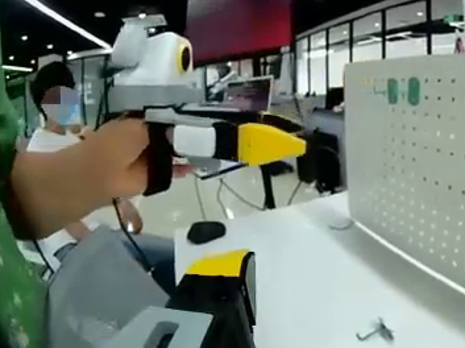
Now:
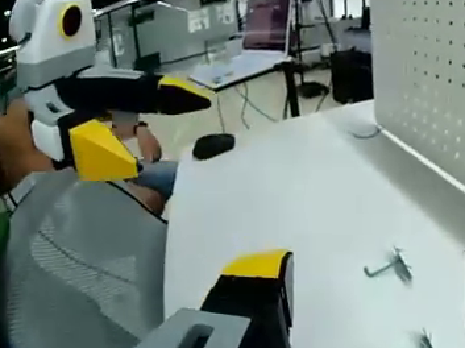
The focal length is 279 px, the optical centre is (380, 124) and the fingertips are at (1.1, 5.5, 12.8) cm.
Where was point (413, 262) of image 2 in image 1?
[394, 327]
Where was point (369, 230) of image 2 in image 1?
[353, 304]
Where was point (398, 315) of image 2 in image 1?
out of view
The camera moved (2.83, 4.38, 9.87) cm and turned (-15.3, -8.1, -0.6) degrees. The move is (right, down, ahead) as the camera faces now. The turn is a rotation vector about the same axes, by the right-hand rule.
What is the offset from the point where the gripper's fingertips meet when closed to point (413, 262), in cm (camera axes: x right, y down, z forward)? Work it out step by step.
Match in image 1: (394, 327)
Lens distortion: too large to triangulate
Estimated depth ≈ 27.5 cm
Right of the camera ≈ 3.7 cm
Down from the camera ≈ 14.9 cm
Offset = (right, down, depth) − fingertips = (3.7, 14.9, 27.5) − (1.1, 5.5, 12.8) = (2.6, 9.4, 14.7) cm
Would closing now pinch that exact spot? no
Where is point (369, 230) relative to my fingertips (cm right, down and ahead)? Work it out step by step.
Match in image 1: (353, 304)
Lens distortion: too large to triangulate
Estimated depth ≈ 32.4 cm
Right of the camera ≈ -1.3 cm
Down from the camera ≈ 12.8 cm
Offset = (right, down, depth) − fingertips = (-1.3, 12.8, 32.4) − (1.1, 5.5, 12.8) = (-2.4, 7.3, 19.6) cm
Would closing now pinch that exact spot? no
